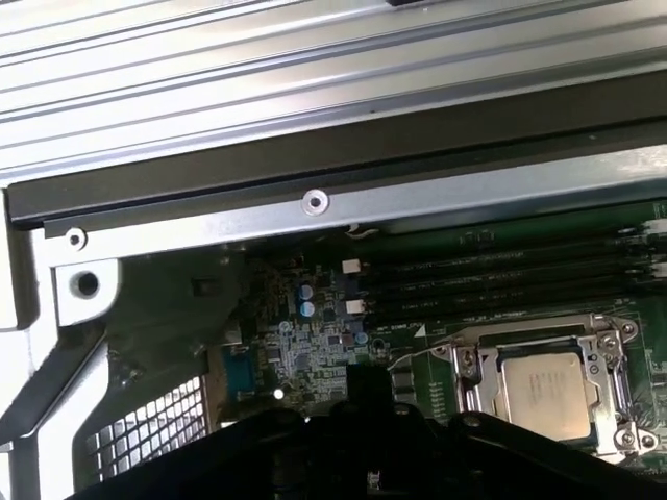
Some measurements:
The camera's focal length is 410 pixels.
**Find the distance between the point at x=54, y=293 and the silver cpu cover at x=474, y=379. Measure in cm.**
Between the point at x=54, y=293 and the silver cpu cover at x=474, y=379, the distance is 18.9 cm.

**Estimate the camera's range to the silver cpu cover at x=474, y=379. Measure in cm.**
Relative to the camera, the silver cpu cover at x=474, y=379 sits at a depth of 21.0 cm.

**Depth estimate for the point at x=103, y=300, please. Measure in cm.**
The range from the camera to the point at x=103, y=300 is 8.4 cm.

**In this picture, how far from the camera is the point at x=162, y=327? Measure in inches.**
The camera sees the point at x=162, y=327 at a depth of 4.9 in.

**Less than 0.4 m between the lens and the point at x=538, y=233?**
yep

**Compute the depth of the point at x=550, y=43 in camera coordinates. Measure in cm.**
The depth of the point at x=550, y=43 is 23.4 cm.

